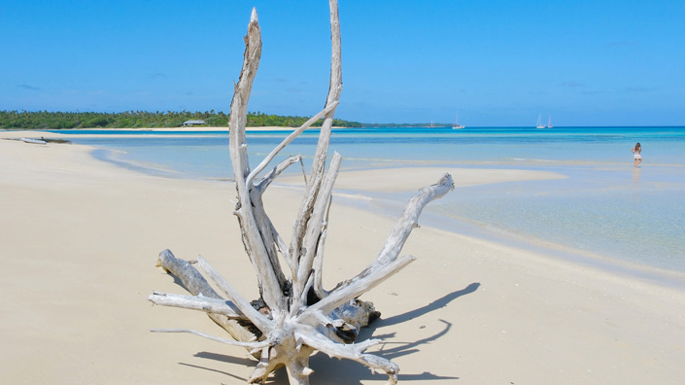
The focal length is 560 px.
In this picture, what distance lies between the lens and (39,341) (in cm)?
399

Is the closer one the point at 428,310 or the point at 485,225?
the point at 428,310

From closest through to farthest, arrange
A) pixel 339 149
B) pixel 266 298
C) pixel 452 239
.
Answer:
pixel 266 298 < pixel 452 239 < pixel 339 149

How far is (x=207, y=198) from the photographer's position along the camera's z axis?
11814mm

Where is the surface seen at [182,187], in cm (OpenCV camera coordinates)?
(-405, -14, 1402)

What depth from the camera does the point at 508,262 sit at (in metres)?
7.46

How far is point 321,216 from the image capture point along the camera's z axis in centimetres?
417

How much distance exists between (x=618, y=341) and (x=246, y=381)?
3.16 meters

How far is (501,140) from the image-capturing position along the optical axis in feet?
220

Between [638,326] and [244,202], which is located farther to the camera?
[638,326]

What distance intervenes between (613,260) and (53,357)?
7.13 meters

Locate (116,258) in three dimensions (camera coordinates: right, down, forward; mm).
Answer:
(-2594, 748, 6405)

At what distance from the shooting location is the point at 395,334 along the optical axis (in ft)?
16.0

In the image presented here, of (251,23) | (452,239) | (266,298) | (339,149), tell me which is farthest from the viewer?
(339,149)

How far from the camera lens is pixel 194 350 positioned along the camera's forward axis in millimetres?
4208

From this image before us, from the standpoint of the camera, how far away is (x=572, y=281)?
21.7 ft

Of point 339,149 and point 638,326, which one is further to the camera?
point 339,149

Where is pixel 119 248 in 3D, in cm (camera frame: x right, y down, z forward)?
(-273, 68, 686)

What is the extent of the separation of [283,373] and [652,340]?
3223mm

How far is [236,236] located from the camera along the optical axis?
821 cm

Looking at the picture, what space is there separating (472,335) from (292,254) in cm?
175

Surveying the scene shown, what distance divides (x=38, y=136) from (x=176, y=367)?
164 ft

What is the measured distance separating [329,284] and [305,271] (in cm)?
216
